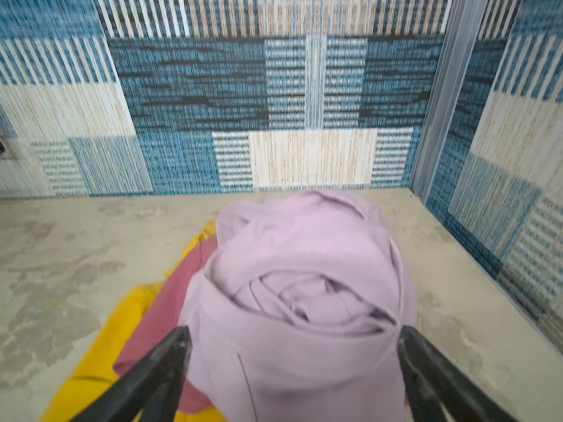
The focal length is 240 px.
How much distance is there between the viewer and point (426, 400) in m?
0.08

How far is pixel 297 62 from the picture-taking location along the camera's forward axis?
0.40 m

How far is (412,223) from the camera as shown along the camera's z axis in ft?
1.25

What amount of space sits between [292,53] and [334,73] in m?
0.08

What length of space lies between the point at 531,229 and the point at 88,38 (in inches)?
27.08

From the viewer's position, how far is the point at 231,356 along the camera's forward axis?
155 millimetres

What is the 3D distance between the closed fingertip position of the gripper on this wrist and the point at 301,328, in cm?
5.3

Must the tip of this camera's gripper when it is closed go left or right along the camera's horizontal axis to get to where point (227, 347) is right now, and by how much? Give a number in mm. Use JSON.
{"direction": "left", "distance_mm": 39}

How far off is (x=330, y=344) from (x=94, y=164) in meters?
0.56

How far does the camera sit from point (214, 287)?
0.586 feet

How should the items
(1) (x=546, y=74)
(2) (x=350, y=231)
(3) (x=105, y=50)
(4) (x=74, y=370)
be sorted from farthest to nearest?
1. (3) (x=105, y=50)
2. (1) (x=546, y=74)
3. (4) (x=74, y=370)
4. (2) (x=350, y=231)

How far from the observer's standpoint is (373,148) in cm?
47.4

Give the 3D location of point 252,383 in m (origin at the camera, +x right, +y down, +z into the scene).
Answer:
(-0.017, 0.097, 0.145)

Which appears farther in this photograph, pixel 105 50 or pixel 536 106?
pixel 105 50

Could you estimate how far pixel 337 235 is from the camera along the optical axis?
0.18m

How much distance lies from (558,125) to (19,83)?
30.59 inches

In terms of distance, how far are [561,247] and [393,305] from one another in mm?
261

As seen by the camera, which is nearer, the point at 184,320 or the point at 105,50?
the point at 184,320

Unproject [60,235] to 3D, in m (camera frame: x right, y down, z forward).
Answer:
(-0.344, 0.035, 0.391)

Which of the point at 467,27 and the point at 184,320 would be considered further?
the point at 467,27

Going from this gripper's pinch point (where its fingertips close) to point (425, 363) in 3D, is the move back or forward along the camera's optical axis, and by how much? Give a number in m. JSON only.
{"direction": "back", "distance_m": 0.021}

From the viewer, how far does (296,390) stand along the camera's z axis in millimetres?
138

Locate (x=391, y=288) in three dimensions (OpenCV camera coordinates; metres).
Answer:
(0.074, 0.049, 0.157)

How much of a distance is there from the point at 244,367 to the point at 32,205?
1.823 feet

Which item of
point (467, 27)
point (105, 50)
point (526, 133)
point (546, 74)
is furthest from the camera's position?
point (105, 50)

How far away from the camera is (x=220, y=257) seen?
0.698 ft

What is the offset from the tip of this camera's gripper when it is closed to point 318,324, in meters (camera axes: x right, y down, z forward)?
(0.019, 0.015, 0.049)
